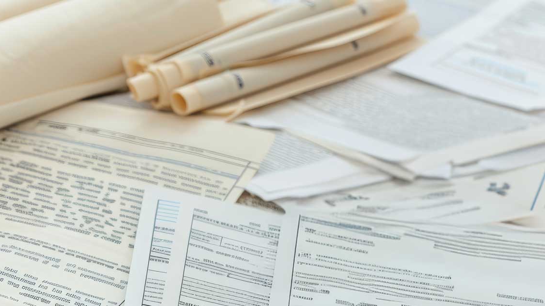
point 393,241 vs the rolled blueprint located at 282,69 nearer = point 393,241
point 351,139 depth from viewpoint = 61.2 cm
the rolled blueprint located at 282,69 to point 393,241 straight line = 19.9 cm
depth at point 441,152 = 59.6 cm
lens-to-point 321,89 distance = 68.1 cm
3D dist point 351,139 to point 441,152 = 6.1 cm
